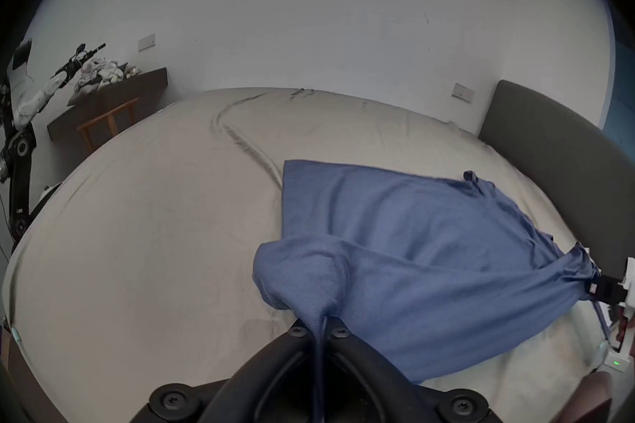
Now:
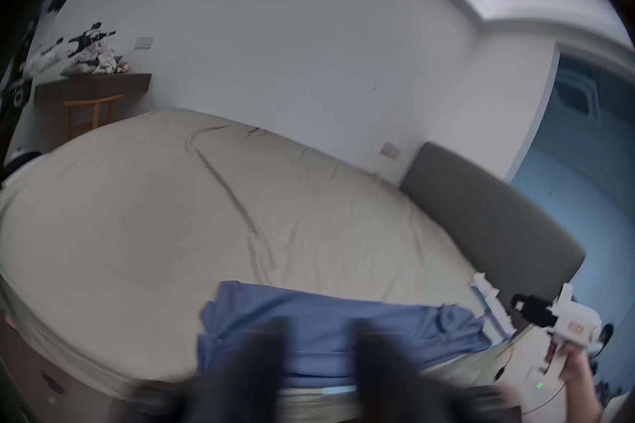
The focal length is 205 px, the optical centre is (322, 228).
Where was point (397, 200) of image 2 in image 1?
[484, 153]
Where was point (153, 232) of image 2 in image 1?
[152, 272]
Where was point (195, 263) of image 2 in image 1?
[215, 327]
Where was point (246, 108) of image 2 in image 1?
[283, 71]
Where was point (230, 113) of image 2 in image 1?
[266, 80]
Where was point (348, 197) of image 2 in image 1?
[436, 155]
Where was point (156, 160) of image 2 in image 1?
[170, 154]
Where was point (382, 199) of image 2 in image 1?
[471, 154]
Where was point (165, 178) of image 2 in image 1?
[177, 176]
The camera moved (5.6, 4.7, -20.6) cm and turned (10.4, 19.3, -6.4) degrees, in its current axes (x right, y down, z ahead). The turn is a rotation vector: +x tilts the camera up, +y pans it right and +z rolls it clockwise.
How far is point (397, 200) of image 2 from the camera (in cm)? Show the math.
In image 1: (484, 153)
Lens distortion: too large to triangulate
Depth by eye ~ 130.5 cm
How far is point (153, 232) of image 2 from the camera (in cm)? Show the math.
In image 1: (152, 272)
Lens distortion: too large to triangulate
Depth by eye ~ 30.8 cm
